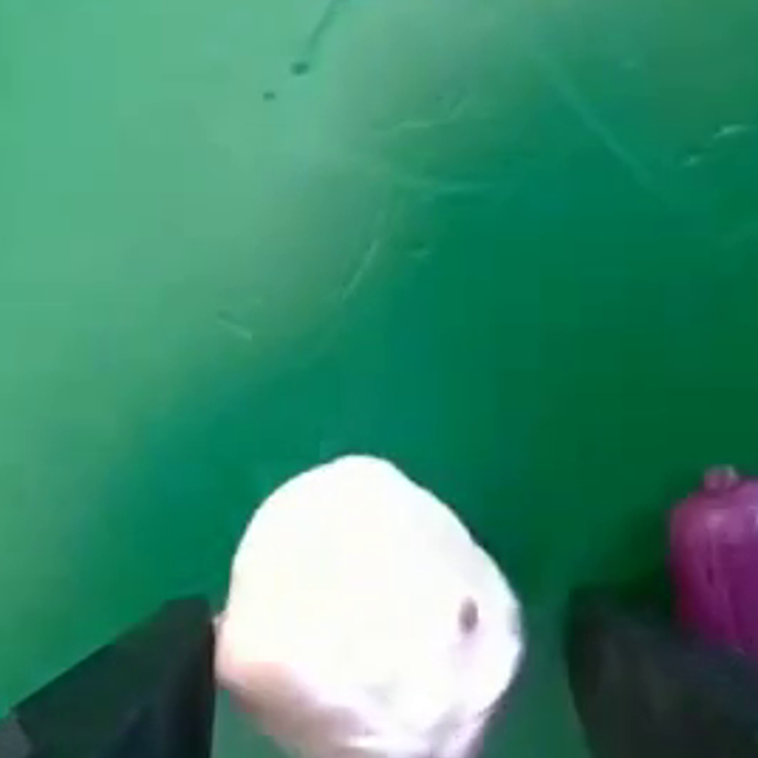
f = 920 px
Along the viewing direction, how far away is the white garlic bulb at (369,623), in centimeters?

About 9.7 centimeters from the camera.

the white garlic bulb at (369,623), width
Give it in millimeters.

Roughly 34 millimeters.

